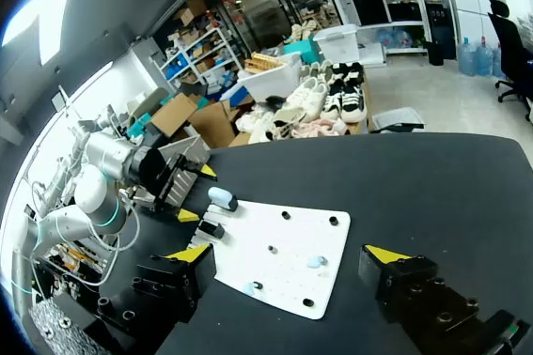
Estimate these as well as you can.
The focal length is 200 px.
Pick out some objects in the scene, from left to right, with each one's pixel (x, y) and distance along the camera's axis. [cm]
1. cardboard box: [174, 114], 126.5 cm
2. cardboard box: [208, 63], 331.6 cm
3. white plastic bin: [281, 81], 113.8 cm
4. white board: [284, 257], 27.2 cm
5. white shoe: [313, 105], 91.8 cm
6. black and white sneaker: [332, 108], 84.8 cm
7. white plastic bin: [338, 44], 108.9 cm
8. black and white sneaker: [353, 109], 78.0 cm

